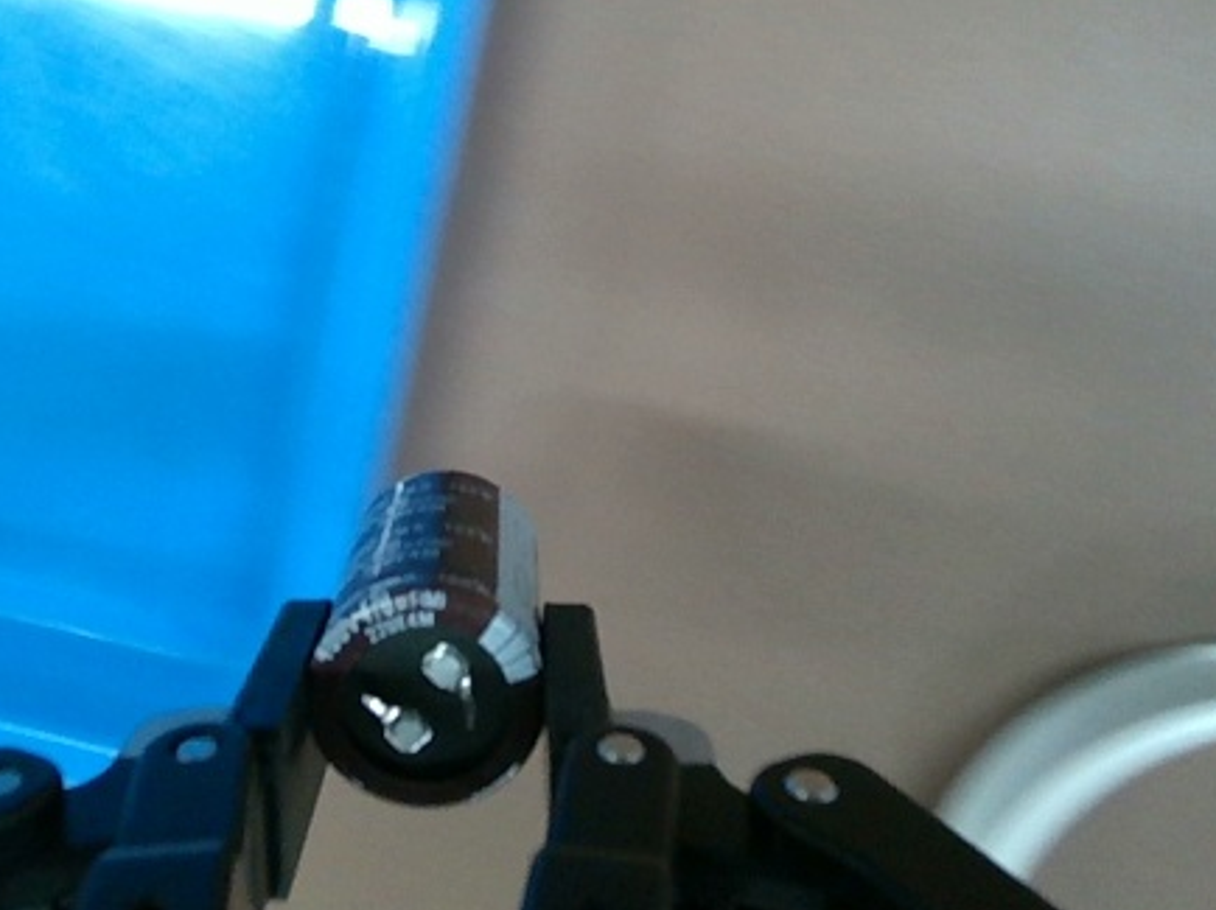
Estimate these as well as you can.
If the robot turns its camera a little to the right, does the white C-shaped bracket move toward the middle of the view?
yes
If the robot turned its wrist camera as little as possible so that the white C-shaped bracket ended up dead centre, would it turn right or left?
right
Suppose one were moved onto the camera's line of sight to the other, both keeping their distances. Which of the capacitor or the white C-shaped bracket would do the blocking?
the capacitor
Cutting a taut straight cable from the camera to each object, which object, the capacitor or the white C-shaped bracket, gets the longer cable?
the white C-shaped bracket
